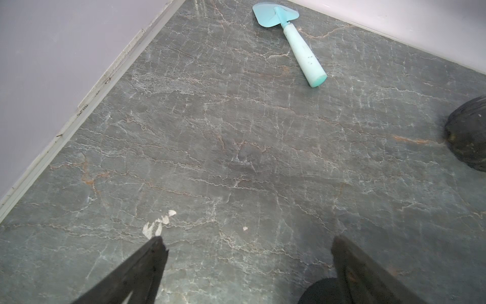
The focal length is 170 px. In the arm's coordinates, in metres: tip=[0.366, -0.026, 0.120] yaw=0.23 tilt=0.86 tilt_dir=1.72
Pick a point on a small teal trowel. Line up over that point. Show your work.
Small teal trowel: pixel (272, 14)
Spot straight below the gripper: (236, 234)
Offset right in the picture ≈ 0.053 m
Offset up in the picture ≈ 0.312 m
Picture right, in the arm's axes = (cos(yaw), sin(yaw)) = (cos(0.23), sin(0.23)) = (0.974, 0.228)
Picture up, in the arm's axes = (-sin(yaw), cos(yaw)) = (-0.228, 0.974)
Move = offset right × picture right + offset up × picture up = 0.053 × (0.974, 0.228) + 0.312 × (-0.228, 0.974) = (-0.020, 0.316) m
Target = tip + move = (0.366, -0.026) + (-0.020, 0.316) = (0.346, 0.290) m
Length of the move = √((-0.020)² + 0.316²) = 0.317 m
Lined up already (within 0.02 m)? 0.317 ≥ 0.02, so no
